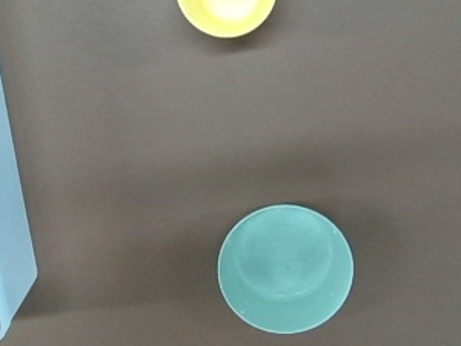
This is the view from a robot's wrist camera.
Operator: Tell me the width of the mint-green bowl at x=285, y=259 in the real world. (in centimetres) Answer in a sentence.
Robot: The true width of the mint-green bowl at x=285, y=259 is 12.2 cm.
